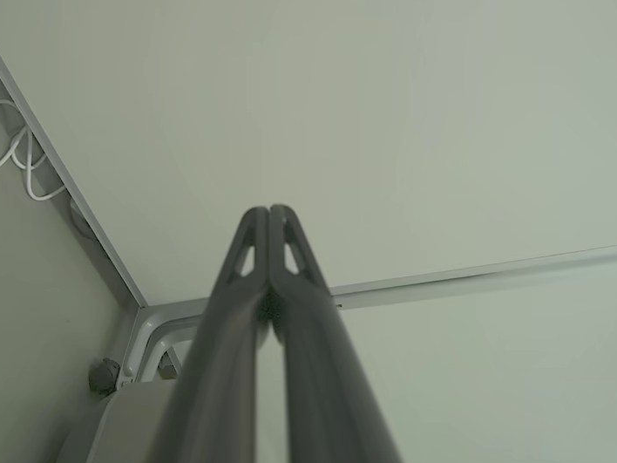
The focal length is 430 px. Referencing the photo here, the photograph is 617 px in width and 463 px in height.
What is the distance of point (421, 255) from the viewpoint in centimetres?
88.8

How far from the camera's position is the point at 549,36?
0.617 metres

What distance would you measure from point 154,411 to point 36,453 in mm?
210

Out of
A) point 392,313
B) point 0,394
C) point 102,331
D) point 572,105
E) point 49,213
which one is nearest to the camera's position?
point 0,394

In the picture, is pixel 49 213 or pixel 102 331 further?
pixel 102 331

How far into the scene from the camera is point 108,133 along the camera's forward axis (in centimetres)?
68.6

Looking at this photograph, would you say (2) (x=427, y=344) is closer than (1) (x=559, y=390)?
Yes

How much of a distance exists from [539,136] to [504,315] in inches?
17.68

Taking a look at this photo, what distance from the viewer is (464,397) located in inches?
47.60

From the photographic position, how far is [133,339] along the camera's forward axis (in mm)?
910

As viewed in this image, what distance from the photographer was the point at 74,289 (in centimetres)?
83.1

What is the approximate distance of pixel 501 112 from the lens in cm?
69.3

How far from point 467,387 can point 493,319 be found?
266 millimetres

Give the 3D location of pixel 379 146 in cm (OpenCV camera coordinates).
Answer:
(12.2, -14.7, 72.4)

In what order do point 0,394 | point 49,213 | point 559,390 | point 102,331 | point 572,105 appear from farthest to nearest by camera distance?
point 559,390 > point 102,331 > point 49,213 > point 572,105 > point 0,394

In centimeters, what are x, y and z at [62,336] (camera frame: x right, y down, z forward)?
(-45.7, 19.5, 78.0)

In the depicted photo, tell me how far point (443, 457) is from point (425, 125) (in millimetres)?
1155

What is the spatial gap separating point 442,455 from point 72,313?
46.58 inches

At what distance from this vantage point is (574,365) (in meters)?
1.125

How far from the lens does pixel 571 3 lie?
0.589 meters

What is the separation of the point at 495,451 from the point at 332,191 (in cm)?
110.1

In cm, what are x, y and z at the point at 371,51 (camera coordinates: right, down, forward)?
(9.6, -26.9, 62.0)

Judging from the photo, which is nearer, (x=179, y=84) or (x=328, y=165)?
(x=179, y=84)
